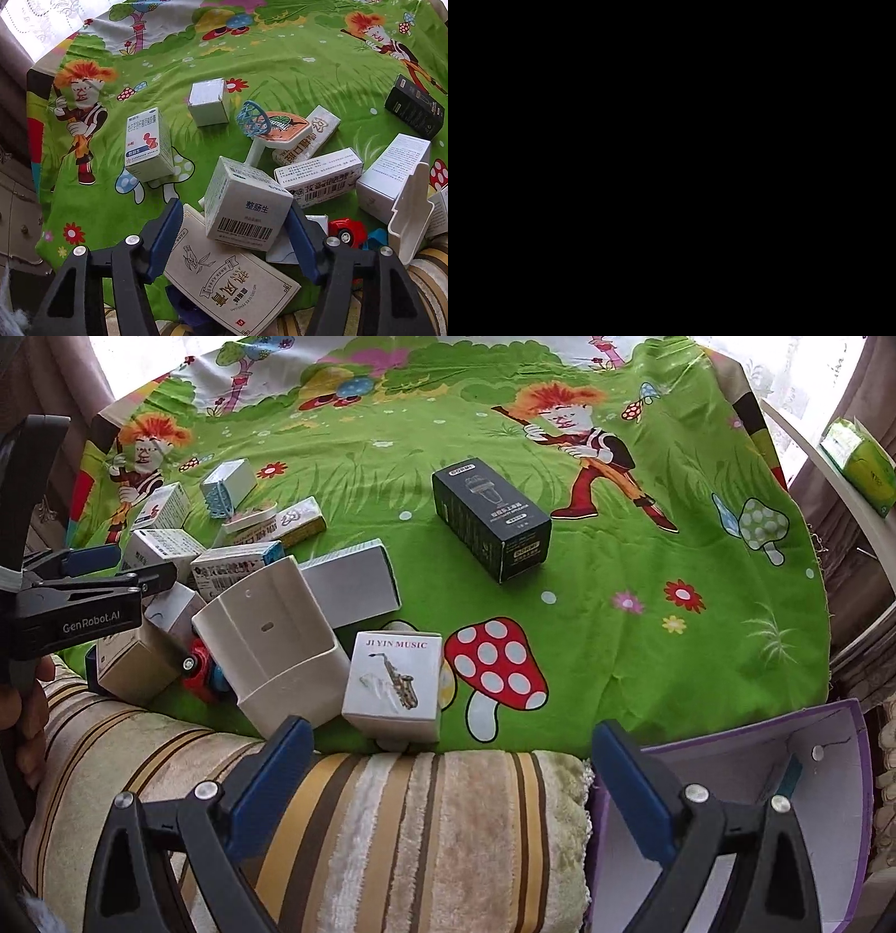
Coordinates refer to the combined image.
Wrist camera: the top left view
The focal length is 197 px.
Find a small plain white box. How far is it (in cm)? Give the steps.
Location: (209, 102)
Opposite edges: (188, 106), (224, 100)
Size in pixels = √((224 − 188)² + (106 − 100)²) = 36 px
Real size ≈ 3.9 cm
Distance = focal length × real size / size in pixels = 197 × 3.9 / 36 = 21.3 cm
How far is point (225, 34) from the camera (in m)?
0.34
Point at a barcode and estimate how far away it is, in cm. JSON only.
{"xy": [245, 228], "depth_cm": 10.3}
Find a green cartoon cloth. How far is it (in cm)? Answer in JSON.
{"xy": [283, 73], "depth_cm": 25.4}
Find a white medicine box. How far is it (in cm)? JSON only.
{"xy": [148, 143], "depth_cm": 17.9}
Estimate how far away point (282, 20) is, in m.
0.33
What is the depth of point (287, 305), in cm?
12.1
